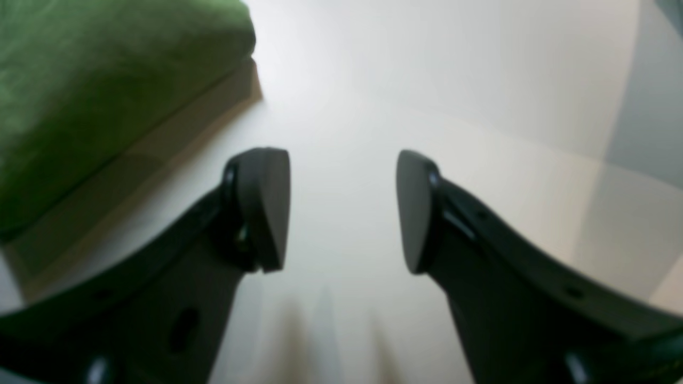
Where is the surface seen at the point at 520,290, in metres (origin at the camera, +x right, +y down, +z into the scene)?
(0.035, 0.019, 0.057)

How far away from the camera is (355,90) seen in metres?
0.208

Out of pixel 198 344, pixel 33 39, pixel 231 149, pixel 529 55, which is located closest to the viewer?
pixel 198 344

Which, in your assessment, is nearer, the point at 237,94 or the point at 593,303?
the point at 593,303

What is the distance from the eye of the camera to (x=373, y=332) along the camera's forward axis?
187 millimetres

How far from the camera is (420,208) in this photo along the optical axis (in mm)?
90

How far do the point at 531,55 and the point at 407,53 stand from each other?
0.386 ft

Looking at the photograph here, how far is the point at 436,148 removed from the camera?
21.7 cm

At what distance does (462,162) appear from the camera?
22.0 cm

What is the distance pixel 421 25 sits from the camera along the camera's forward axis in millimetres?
230

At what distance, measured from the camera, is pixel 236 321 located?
0.170 meters

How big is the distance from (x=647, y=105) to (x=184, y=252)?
40.4 cm

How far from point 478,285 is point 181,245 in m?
0.070

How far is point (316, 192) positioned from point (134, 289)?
0.140 meters

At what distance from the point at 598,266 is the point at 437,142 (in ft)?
0.557

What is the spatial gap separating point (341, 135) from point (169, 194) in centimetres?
11.3

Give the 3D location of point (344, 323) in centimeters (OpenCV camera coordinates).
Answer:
(0.1, 8.2, 18.4)

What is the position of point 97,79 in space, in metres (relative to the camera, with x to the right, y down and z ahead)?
(-0.103, -0.047, 0.121)

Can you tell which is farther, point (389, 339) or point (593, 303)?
point (389, 339)

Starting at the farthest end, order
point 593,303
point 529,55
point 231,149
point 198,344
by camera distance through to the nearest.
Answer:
point 529,55, point 231,149, point 198,344, point 593,303

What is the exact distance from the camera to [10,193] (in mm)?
124

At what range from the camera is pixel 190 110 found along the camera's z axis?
0.181 meters

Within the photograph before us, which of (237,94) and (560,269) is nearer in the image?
(560,269)
